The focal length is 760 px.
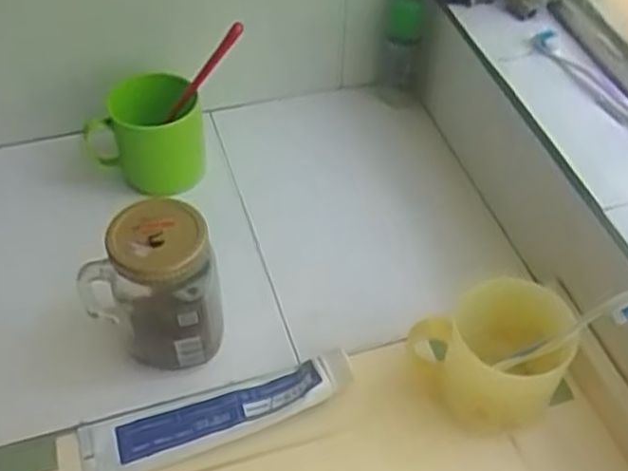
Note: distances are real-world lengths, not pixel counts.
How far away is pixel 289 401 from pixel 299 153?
0.408m

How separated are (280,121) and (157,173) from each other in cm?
19.9

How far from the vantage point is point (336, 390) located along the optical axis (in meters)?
0.608

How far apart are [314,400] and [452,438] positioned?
0.120m

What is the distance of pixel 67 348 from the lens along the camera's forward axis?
0.788 m

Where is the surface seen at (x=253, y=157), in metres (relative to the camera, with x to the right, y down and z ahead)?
(-0.072, -0.094, 0.915)

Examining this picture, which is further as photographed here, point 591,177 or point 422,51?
point 422,51

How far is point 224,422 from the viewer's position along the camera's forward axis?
1.942 feet

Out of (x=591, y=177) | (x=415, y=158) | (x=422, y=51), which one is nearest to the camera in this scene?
(x=591, y=177)

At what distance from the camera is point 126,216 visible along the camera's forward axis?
56.3 cm

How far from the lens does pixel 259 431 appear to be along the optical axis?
23.25 inches

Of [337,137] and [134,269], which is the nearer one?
[134,269]

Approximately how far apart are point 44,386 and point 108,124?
0.949 ft

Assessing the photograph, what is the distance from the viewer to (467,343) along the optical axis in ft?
1.898

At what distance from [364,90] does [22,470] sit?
56.0cm

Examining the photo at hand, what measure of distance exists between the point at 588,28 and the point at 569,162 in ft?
0.579

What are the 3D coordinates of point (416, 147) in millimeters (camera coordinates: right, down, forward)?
(125, -107, 921)

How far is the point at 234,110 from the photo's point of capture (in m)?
0.873

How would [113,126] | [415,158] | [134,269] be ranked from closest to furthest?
[134,269] → [113,126] → [415,158]

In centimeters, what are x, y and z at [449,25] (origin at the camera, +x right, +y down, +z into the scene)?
(13.9, -21.6, 78.2)

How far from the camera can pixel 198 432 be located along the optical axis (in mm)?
585

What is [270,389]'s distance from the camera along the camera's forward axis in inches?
23.94

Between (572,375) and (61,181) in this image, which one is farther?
(61,181)
